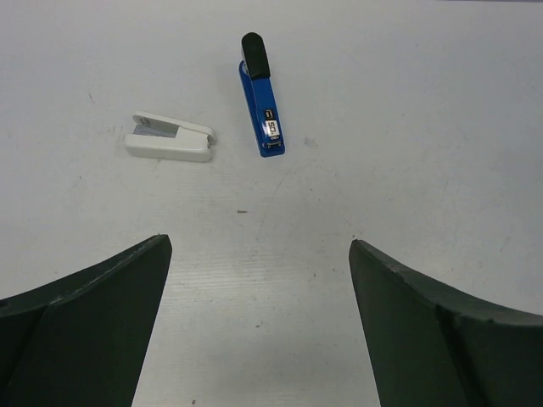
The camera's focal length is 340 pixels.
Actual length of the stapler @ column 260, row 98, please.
15.3 cm.
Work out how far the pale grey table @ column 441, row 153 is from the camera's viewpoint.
44.3 cm.
